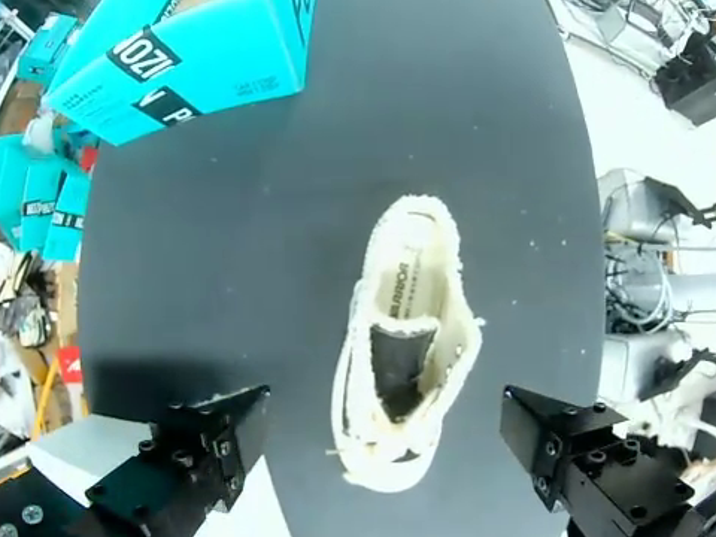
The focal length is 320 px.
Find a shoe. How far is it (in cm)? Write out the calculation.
Location: (412, 342)
Opposite edges: (347, 331), (474, 359)
Apparent size = sqrt((474 - 347)**2 + (359 - 331)**2) = 130 px
Actual size ~ 8.5 cm
Distance = focal length * actual size / apparent size = 320 * 8.5 / 130 = 20.9 cm
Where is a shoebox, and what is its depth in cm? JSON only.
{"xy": [196, 54], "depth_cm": 18.6}
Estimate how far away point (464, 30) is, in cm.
31.2
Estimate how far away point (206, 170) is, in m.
0.288
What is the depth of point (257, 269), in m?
0.287
